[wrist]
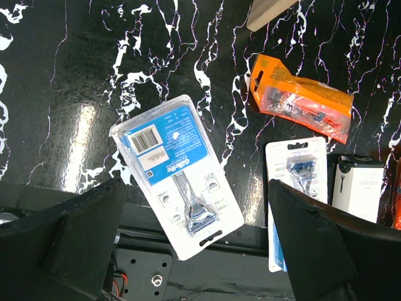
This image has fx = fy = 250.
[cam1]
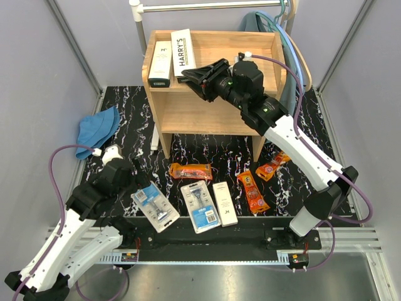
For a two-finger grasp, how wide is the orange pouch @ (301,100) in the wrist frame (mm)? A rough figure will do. 59
